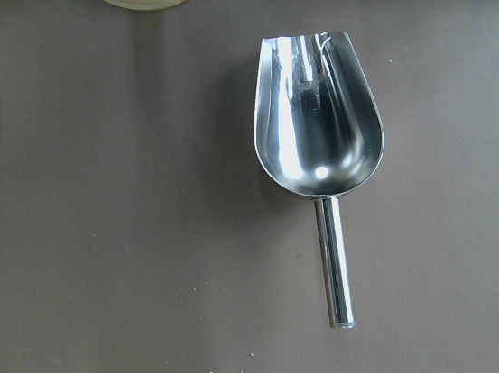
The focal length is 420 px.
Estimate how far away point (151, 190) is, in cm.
34.6
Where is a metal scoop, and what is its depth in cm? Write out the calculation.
Location: (318, 126)
Edge pixels: (308, 35), (338, 327)
Size in pixels = √((338 - 308)² + (327 - 35)²) = 294 px
Real size ≈ 23.3 cm
Depth = focal length × real size / size in pixels = 420 × 23.3 / 294 = 33.3 cm
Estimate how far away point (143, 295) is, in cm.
34.3
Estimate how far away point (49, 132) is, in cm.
34.5
